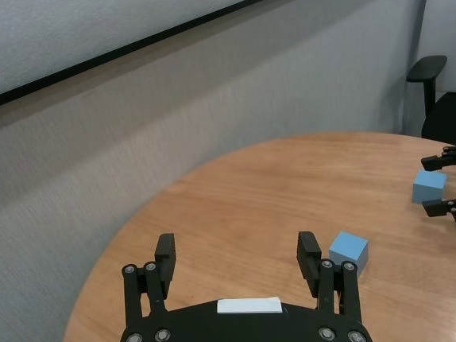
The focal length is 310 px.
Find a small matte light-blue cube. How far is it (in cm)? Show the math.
Pixel: (348, 246)
Opposite edges: (333, 242), (367, 260)
Size in pixels = sqrt((367 - 333)^2 + (260 - 242)^2) = 38 px
Actual size: about 4.1 cm
Depth = focal length * actual size / size in pixels = 310 * 4.1 / 38 = 33.4 cm
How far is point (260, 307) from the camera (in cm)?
10.6
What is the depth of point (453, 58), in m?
1.145
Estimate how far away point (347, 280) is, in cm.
13.1
